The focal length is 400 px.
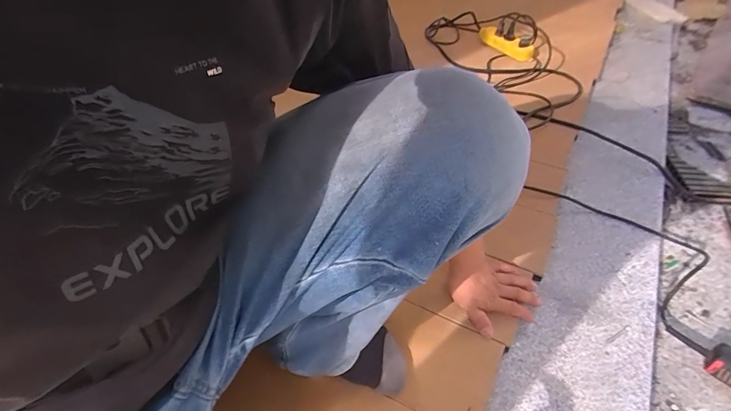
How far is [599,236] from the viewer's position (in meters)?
0.80

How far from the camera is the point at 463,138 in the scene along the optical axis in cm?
25.5

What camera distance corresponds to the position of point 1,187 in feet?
0.53

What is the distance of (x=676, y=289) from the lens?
794mm

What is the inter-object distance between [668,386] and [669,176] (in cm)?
52.9

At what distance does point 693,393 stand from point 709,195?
60.3 centimetres

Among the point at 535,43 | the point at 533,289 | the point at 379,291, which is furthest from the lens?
the point at 535,43

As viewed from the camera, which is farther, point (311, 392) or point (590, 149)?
point (590, 149)

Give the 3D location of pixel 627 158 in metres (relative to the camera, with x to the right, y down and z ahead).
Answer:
(0.610, -0.110, 0.933)

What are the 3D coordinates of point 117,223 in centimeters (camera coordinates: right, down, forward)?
(-13.1, 1.0, 21.1)

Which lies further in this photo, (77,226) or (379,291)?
(379,291)

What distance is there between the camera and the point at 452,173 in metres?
0.26

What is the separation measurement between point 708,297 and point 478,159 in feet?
2.72

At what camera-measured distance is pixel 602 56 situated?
4.289ft

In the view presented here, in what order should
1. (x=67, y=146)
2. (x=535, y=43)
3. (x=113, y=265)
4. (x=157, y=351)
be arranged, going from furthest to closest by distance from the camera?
(x=535, y=43)
(x=157, y=351)
(x=113, y=265)
(x=67, y=146)

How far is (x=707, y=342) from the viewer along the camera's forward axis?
716 millimetres

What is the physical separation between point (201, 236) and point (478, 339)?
49.5cm

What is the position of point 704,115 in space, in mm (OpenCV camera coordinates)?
(1043, -277, 1229)

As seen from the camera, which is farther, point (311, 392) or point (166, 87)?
point (311, 392)

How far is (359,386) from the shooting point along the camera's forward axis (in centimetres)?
56.2

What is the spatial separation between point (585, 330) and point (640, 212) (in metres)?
0.36

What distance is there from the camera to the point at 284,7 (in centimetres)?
22.8

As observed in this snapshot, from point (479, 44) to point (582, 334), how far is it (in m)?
1.06
